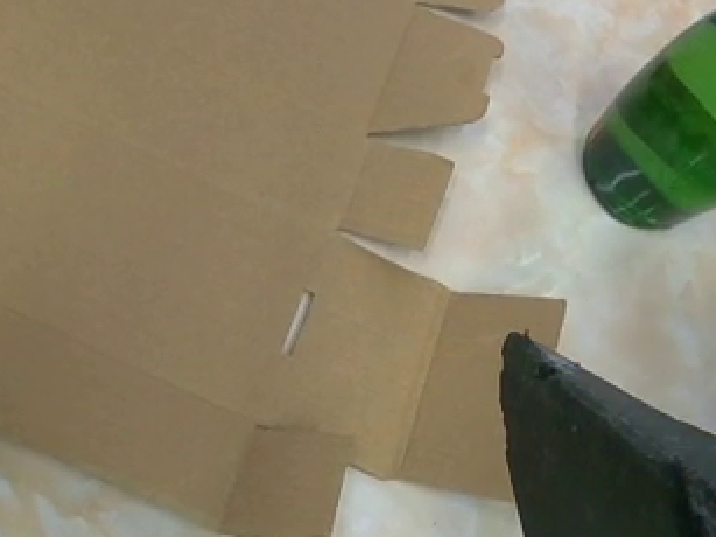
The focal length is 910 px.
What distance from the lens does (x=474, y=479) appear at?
364 mm

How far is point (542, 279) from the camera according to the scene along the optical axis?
0.415m

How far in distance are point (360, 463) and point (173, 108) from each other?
167mm

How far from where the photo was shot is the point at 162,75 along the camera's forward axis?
0.391m

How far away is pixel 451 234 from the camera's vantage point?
0.409 m

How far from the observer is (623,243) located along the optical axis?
1.433 feet

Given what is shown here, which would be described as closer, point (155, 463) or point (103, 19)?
point (155, 463)

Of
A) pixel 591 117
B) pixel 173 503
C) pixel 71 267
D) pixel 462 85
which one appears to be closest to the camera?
pixel 173 503

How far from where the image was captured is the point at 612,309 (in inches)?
16.54

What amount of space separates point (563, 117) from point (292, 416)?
0.686ft

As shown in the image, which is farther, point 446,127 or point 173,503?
point 446,127

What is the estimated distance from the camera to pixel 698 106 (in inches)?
14.90

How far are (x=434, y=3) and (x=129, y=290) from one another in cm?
21.8

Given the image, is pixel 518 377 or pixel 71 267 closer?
pixel 518 377

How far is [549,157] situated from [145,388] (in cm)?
22.3

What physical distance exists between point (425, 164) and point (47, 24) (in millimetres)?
178

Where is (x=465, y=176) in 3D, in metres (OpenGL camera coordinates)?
(0.047, 0.042, -0.424)

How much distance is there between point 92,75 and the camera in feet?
1.245

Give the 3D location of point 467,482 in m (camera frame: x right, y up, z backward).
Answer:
(0.041, -0.082, -0.363)

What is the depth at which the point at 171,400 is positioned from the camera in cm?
33.4

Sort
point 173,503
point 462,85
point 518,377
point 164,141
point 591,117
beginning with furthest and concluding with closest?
point 591,117
point 462,85
point 164,141
point 173,503
point 518,377

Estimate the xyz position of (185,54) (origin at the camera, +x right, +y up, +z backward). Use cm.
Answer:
(-7.7, 9.5, -39.9)

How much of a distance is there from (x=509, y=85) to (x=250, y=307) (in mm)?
182
